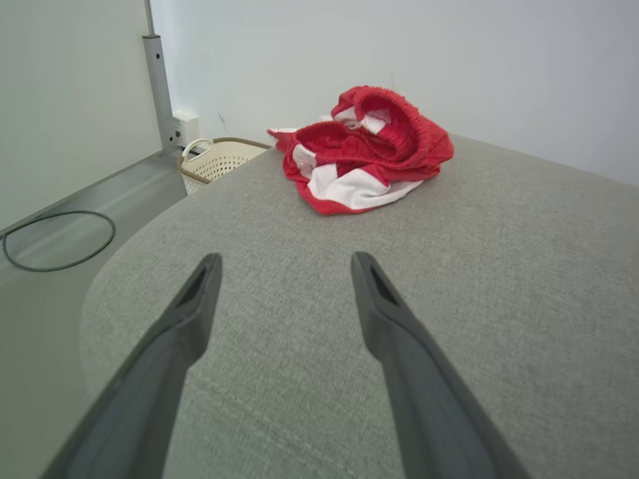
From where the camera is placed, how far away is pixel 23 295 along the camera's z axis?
540 mm

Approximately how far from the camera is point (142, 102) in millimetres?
756

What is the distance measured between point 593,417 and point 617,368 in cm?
3.7

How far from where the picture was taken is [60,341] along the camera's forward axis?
1.568 feet

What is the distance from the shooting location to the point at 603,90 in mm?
510

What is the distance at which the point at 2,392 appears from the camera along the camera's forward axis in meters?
0.41

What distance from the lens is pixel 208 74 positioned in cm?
79.3

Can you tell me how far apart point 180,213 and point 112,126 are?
24.23 inches

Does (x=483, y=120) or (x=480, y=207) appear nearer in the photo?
(x=480, y=207)

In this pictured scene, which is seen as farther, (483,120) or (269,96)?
(269,96)

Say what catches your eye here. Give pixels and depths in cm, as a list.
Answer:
- gathered elastic waistband (391, 110): 25.2 cm
- thin white panel (9, 106): 53.0 cm

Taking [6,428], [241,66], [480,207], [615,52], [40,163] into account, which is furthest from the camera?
[241,66]

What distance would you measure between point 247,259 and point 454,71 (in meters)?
0.54

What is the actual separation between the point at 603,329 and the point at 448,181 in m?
0.17

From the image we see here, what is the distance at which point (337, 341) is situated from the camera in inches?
7.46

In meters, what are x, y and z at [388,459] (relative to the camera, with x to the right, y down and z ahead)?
(0.033, 0.106, 0.152)

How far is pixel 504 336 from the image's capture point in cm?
19.6

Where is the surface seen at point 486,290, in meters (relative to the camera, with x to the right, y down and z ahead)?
(0.109, 0.033, 0.219)
